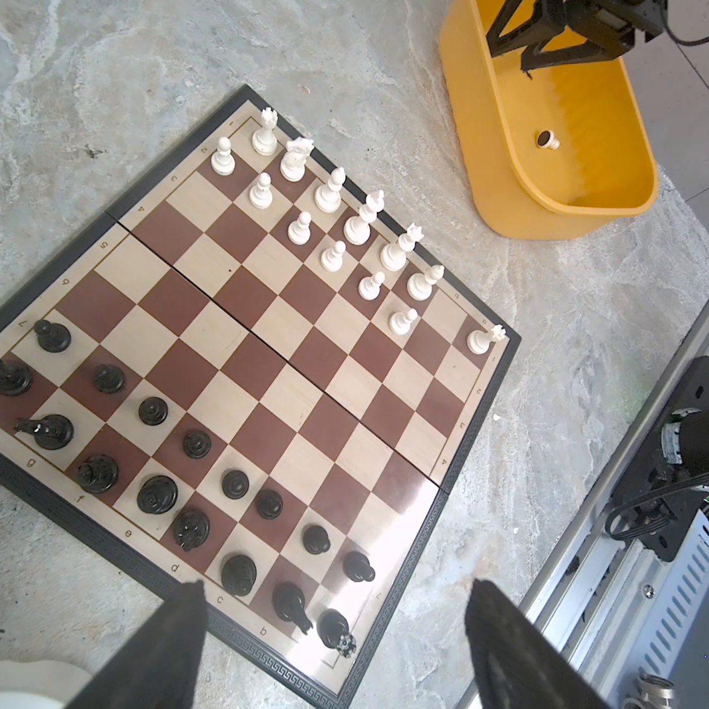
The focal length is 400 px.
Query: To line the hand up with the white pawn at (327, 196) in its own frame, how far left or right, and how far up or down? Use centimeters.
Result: Shift 0.4 centimeters left and 6.0 centimeters up.
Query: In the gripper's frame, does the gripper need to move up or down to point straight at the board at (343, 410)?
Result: You'd move down.
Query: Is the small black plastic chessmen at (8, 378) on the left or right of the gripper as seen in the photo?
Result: That's left.
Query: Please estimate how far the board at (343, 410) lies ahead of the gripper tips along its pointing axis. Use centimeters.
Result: The board at (343, 410): 17.6 centimeters.
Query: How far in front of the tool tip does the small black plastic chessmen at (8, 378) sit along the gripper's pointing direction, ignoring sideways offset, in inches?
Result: Something like 5.0 inches.
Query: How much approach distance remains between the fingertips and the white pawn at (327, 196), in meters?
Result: I'd say 0.260 meters.
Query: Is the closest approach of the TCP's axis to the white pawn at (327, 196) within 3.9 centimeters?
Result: Nope
